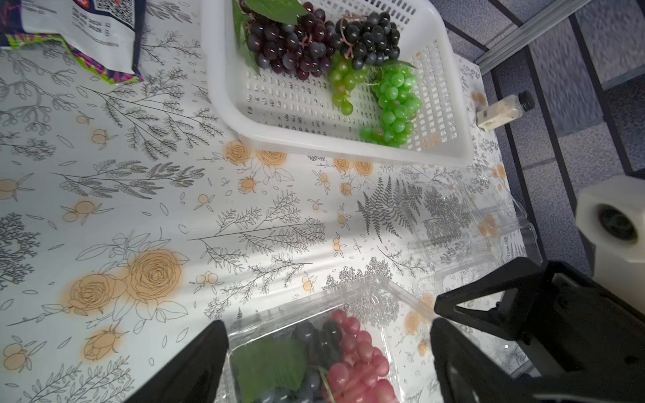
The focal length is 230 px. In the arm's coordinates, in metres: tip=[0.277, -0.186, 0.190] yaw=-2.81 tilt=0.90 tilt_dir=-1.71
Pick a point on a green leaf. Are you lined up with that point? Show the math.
Green leaf: at (283, 361)
Where the gripper would land if lowered vertically: (243, 297)
Offset right in the image ≈ 0.029 m
Offset up in the image ≈ -0.047 m
Image right, in the arm's axes = (cos(yaw), sin(yaw)) = (cos(-2.81), sin(-2.81)) = (-0.946, -0.326)
Image up, in the arm's axes = (-sin(yaw), cos(yaw)) = (0.326, -0.946)
Move = offset right × image right + offset up × image up = 0.029 × (-0.946, -0.326) + (-0.047) × (0.326, -0.946) = (-0.043, 0.035) m
New position = tip + move = (0.277, -0.186) + (-0.043, 0.035) = (0.234, -0.151) m
Distance to move = √((-0.043)² + 0.035²) = 0.055 m
Lined up (within 0.02 m)? 0.055 ≥ 0.02, so no
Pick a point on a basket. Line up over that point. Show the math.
Basket: at (281, 112)
Where the gripper would land if lowered vertically: (243, 297)
Offset right in the image ≈ 0.023 m
Offset up in the image ≈ 0.215 m
Image right, in the arm's axes = (cos(yaw), sin(yaw)) = (cos(-2.81), sin(-2.81)) = (-0.946, -0.326)
Image up, in the arm's axes = (-sin(yaw), cos(yaw)) = (0.326, -0.946)
Move = offset right × image right + offset up × image up = 0.023 × (-0.946, -0.326) + 0.215 × (0.326, -0.946) = (0.048, -0.211) m
New position = tip + move = (0.277, -0.186) + (0.048, -0.211) = (0.325, -0.397) m
Distance to move = √(0.048² + (-0.211)²) = 0.216 m
Lined up already (within 0.02 m)? 0.216 ≥ 0.02, so no
